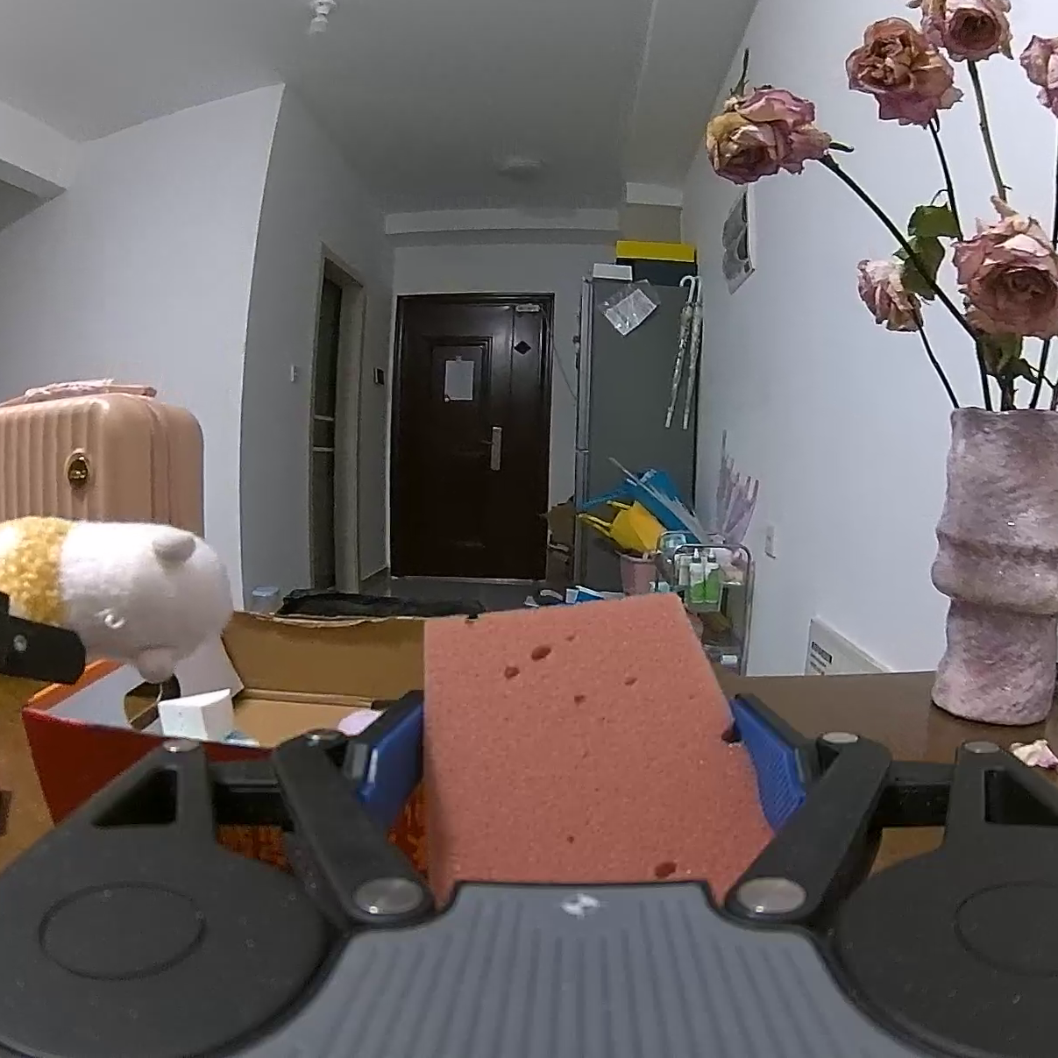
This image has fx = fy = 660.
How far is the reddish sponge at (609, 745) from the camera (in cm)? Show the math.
Actual span ≈ 6.1 cm
Edges: (423, 750), (729, 742)
Span in pixels = √((729 - 423)² + (750 - 742)²) = 306 px
Depth = focal length × actual span / span in pixels = 660 × 6.1 / 306 = 13.2 cm
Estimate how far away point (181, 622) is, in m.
0.185
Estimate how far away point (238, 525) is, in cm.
251.0
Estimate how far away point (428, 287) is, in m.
4.487
